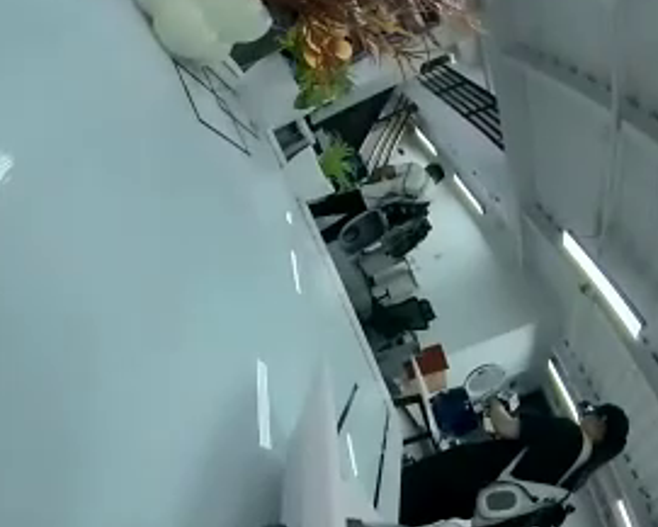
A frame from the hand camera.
> What is the true 3D distance from pixel (86,195) to pixel (35,258)? Round it.
Roughly 4 centimeters.
> How much larger is the depth of pixel (217,307) than that of pixel (47,81)? Round it.
Roughly 5 centimeters.
> pixel (86,195) or pixel (523,363) nearer to camera
Pixel (86,195).
> Estimate the distance between the camera and pixel (35,258). Round it.
Roughly 9 centimeters.
> Let me know the depth of pixel (525,275). Round it.
Roughly 484 centimeters.
> What's the distance to pixel (234,236) from the camera position? Round it.
Roughly 23 centimeters.
